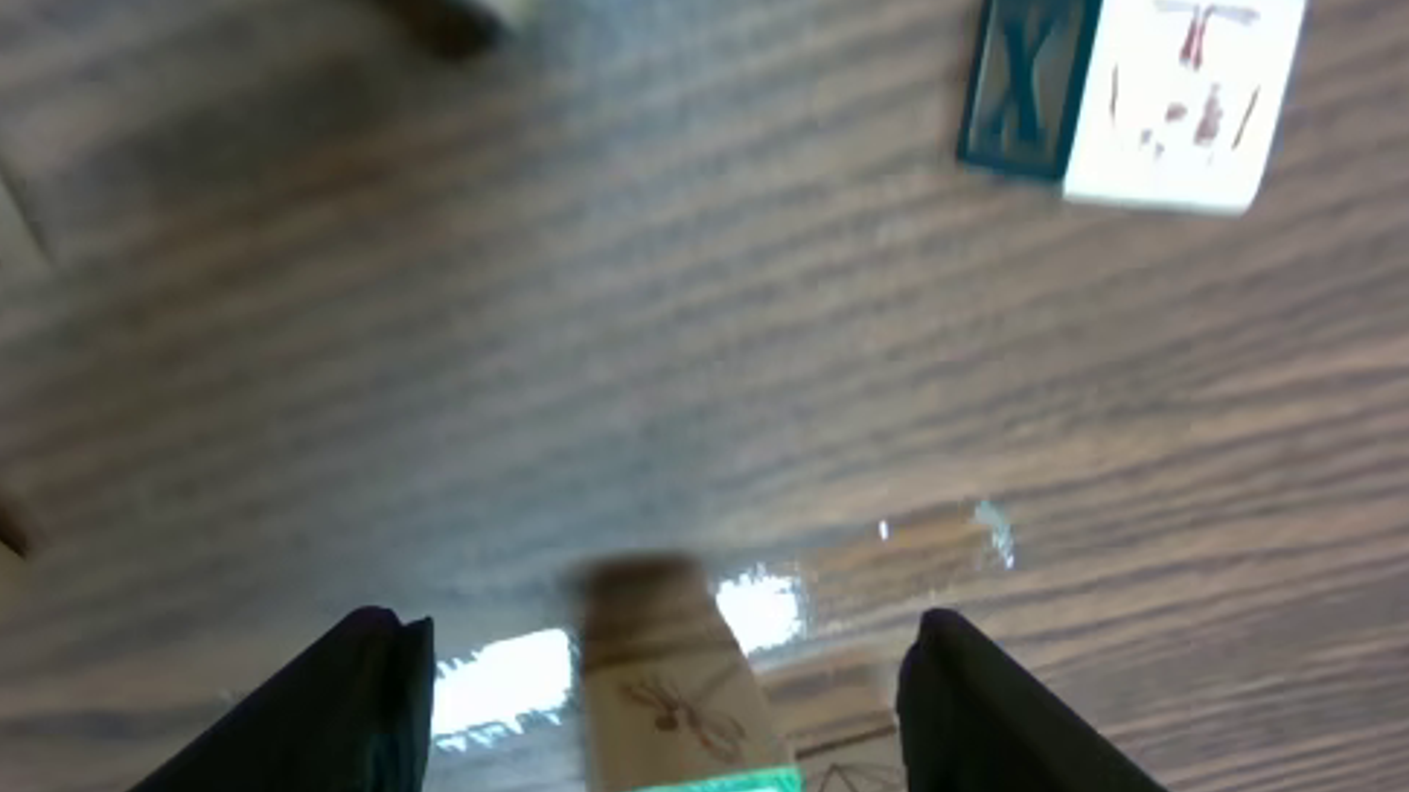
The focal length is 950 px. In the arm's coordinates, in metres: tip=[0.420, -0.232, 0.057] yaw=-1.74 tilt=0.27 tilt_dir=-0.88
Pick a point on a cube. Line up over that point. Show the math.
Cube: pixel (1139, 45)
Going straight down, the gripper lands at: (561, 440)
Gap right in the image ≈ 0.075 m
Gap up in the image ≈ 0.062 m
Image right, in the arm's axes = (cos(yaw), sin(yaw)) = (cos(-1.74), sin(-1.74)) = (-0.168, -0.986)
Image up, in the arm's axes = (-sin(yaw), cos(yaw)) = (0.986, -0.168)
Move = gap right × image right + gap up × image up = 0.075 × (-0.168, -0.986) + 0.062 × (0.986, -0.168) = (0.049, -0.084) m
Target = tip + move = (0.420, -0.232) + (0.049, -0.084) = (0.469, -0.316) m
Length of the move = √(0.049² + (-0.084)²) = 0.097 m
Lined up before moving (within 0.02 m)? 0.097 ≥ 0.02, so no
